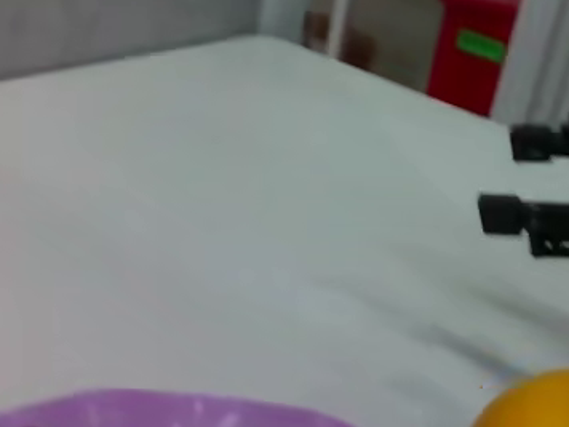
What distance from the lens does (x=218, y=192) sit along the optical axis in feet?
1.82

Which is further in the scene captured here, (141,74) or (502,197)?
(141,74)

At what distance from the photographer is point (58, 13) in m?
0.69

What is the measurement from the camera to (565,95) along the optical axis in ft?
4.48

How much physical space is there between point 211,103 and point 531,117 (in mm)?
816

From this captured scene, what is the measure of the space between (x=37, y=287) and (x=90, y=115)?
21.0 centimetres

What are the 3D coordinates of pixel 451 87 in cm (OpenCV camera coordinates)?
(26.1, -19.7, 150.4)

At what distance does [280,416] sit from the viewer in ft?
1.08

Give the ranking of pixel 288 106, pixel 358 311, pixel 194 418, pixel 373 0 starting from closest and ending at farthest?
pixel 194 418 < pixel 358 311 < pixel 288 106 < pixel 373 0

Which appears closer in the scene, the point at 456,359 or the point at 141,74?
the point at 456,359

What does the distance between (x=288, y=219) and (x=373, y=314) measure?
0.10 meters

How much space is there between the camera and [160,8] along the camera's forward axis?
0.77 m

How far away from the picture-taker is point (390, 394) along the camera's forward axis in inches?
16.10

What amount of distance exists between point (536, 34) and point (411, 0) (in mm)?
530

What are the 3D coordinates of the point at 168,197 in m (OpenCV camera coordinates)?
(-0.064, -0.009, 0.541)

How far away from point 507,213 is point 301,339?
0.351ft

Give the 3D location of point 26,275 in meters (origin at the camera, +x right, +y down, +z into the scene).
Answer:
(-0.116, 0.028, 0.447)

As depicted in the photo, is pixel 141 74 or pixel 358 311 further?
pixel 141 74

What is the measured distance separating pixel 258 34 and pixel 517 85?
62.8cm

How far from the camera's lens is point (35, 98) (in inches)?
25.14

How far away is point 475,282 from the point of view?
50.5 cm

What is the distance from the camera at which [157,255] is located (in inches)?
18.95

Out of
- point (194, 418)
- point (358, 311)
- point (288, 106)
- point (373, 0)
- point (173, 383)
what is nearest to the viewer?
point (194, 418)
